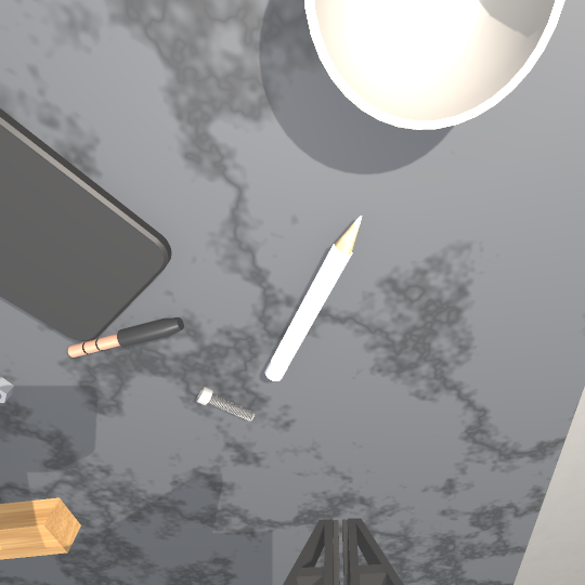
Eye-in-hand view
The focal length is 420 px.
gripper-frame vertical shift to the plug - 0.012 m up
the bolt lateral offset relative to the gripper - 0.064 m to the left
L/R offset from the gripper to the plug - 0.102 m to the left
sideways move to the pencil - 0.010 m to the left
